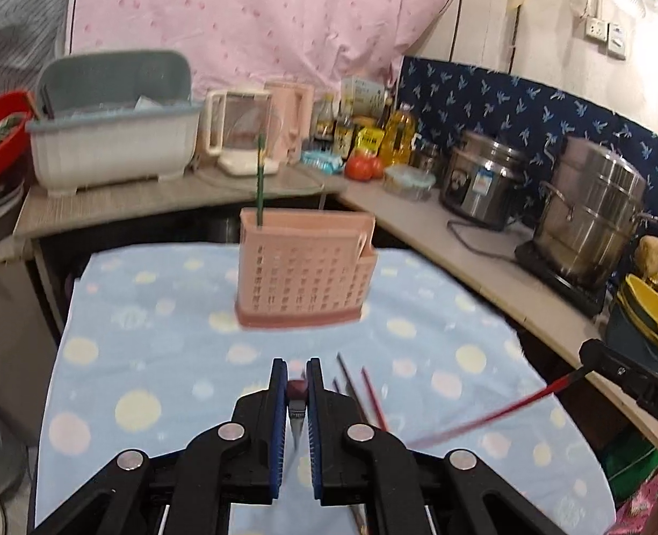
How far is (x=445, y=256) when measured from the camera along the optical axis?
690 mm

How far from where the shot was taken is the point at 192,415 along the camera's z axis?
0.964ft

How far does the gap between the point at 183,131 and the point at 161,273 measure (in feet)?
1.137

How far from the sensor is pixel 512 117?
3.157ft

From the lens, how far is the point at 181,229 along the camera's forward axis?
0.676 metres

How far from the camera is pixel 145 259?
0.508 metres

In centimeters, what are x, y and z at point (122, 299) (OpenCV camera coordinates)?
(-29.6, 4.5, 40.9)

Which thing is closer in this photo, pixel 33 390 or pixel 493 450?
pixel 493 450

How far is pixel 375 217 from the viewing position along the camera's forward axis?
31.64 inches

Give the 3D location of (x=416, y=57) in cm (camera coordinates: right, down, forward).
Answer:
(39.7, -90.1, 118.5)

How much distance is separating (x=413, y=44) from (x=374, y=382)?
1.448 meters

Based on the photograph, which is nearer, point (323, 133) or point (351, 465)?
point (351, 465)

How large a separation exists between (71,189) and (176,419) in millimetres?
571

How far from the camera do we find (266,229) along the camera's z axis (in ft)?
1.205

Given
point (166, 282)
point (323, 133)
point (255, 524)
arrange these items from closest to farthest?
point (255, 524) → point (166, 282) → point (323, 133)

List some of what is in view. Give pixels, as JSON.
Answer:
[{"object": "dark red chopstick", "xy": [296, 390]}]

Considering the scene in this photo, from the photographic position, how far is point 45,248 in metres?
0.490

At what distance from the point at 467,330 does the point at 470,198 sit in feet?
1.729
